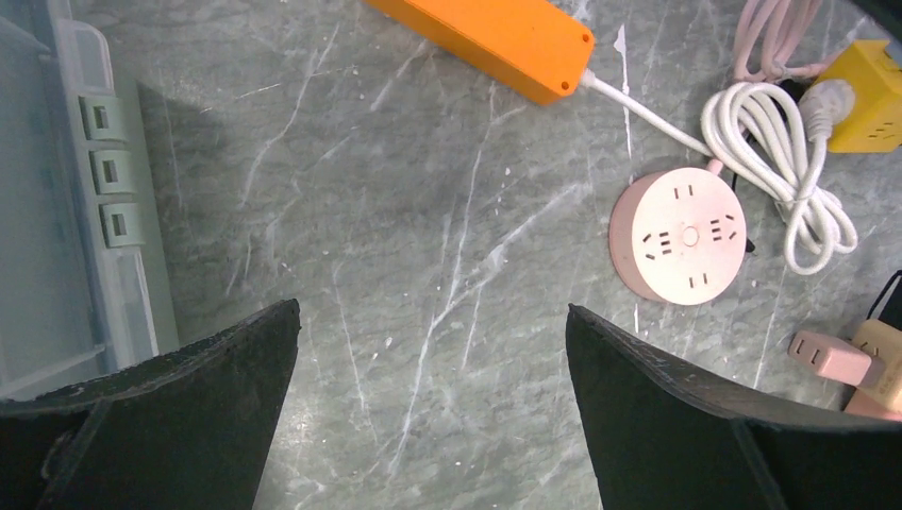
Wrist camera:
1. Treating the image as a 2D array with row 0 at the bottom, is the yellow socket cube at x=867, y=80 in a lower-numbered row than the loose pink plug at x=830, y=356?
no
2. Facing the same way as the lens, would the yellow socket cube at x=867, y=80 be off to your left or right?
right
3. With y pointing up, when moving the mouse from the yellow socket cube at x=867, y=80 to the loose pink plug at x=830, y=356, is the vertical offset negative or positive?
negative
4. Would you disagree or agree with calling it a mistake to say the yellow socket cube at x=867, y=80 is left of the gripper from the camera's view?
agree
